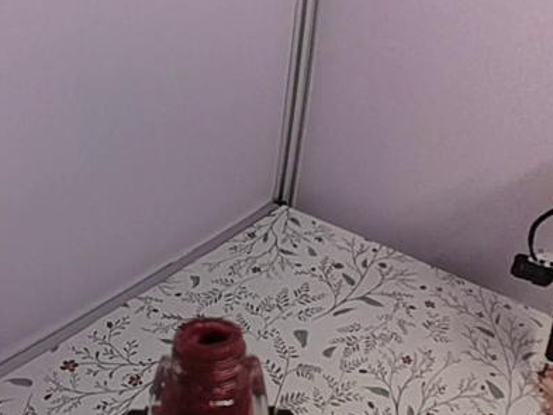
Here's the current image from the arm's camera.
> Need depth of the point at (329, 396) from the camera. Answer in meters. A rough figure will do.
~0.49 meters.
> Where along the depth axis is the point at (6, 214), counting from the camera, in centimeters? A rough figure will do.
~41 centimeters.
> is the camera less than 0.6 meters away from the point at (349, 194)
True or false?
False.
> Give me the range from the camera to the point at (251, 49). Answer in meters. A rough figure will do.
~0.68 meters.
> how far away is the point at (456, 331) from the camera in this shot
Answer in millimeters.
~612 millimeters.
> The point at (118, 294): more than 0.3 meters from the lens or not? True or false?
True.
